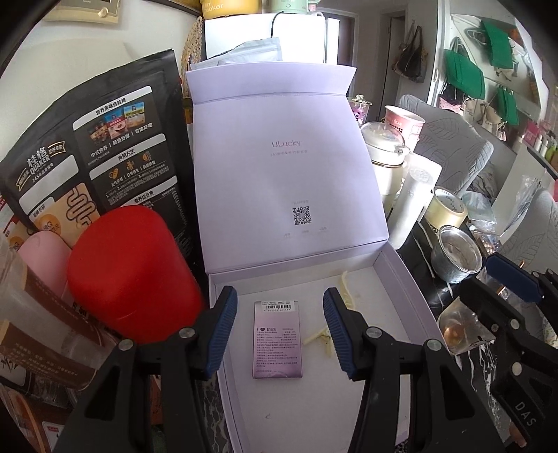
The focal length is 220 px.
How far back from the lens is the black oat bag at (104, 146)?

Maybe 13.7 cm.

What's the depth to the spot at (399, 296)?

Roughly 23.0 cm from the viewpoint.

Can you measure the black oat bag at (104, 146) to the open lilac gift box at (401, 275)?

Approximately 34.8 cm.

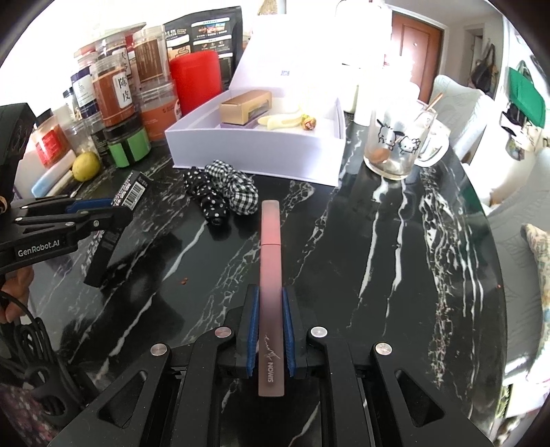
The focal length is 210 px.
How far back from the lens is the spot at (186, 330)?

Maybe 13.5 cm.

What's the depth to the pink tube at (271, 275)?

Roughly 12.3 cm from the viewpoint.

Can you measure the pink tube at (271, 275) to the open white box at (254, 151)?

Approximately 15.5 cm.

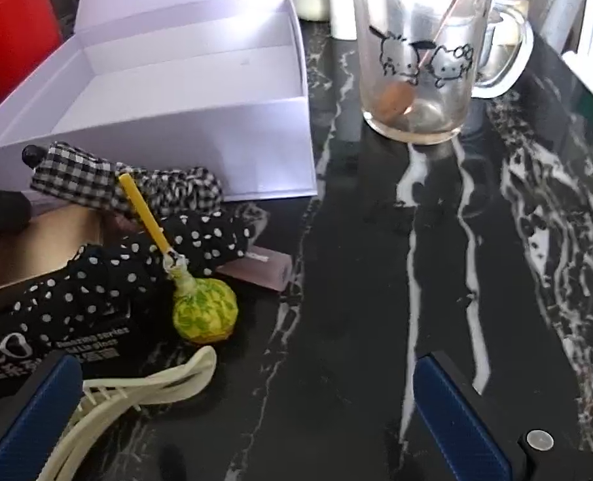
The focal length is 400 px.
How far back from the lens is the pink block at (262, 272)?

Maybe 17.2 cm.

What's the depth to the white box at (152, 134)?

Roughly 18.4 cm from the viewpoint.

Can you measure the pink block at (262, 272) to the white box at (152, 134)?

Approximately 8.7 cm.

